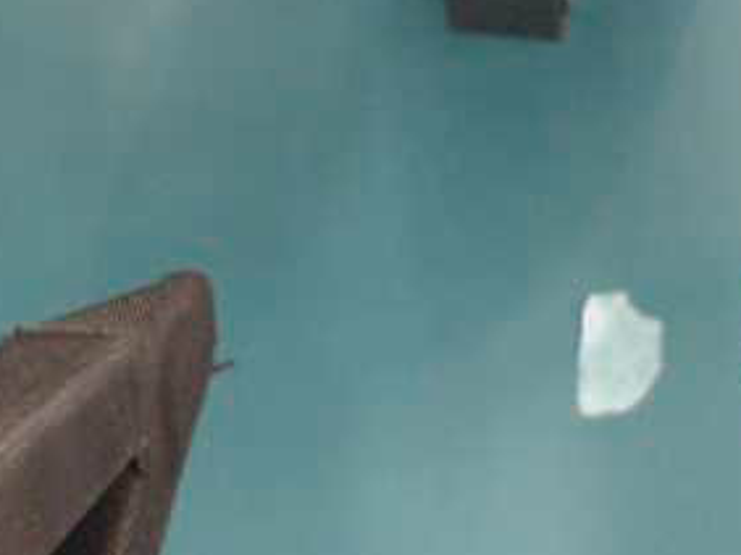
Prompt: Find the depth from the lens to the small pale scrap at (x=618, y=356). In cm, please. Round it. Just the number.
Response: 24

